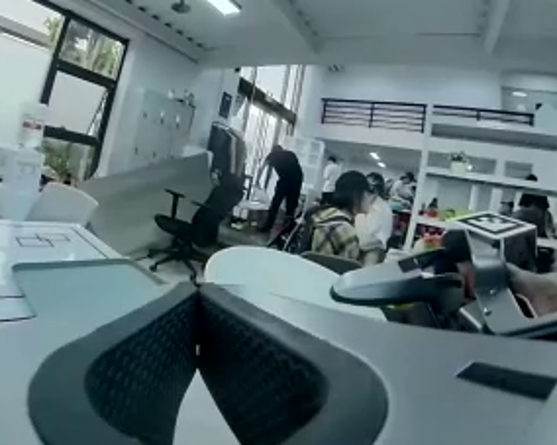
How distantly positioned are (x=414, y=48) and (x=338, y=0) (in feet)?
3.582

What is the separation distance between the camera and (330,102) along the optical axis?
19.613 feet

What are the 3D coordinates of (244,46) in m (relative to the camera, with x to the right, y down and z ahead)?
(-0.389, -2.474, 3.698)

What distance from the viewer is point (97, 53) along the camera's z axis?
2.882m

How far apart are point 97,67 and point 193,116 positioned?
1.510 meters

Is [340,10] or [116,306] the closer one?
[116,306]

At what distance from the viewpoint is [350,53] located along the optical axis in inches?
126.73

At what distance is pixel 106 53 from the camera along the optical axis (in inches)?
118.47

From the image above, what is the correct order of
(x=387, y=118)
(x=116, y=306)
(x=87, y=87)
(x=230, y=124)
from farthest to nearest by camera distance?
(x=387, y=118)
(x=230, y=124)
(x=87, y=87)
(x=116, y=306)

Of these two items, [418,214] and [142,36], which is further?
[142,36]

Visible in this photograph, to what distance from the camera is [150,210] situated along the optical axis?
10.464 ft

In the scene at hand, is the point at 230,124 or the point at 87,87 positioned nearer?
the point at 87,87

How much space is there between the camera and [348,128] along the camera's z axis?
599.2 centimetres

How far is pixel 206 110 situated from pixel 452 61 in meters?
3.450

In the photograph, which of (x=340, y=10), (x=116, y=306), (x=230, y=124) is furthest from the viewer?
(x=230, y=124)

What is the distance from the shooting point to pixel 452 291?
0.782 ft

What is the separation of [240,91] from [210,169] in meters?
1.643

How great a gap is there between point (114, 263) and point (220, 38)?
3.937 m

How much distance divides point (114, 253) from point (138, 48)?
3.505 metres

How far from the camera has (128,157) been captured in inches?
123.59

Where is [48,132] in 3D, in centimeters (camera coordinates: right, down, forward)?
(-273.9, -96.9, 273.7)

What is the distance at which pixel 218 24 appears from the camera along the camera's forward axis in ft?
10.447

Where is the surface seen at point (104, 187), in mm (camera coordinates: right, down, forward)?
(-1818, -307, 2783)
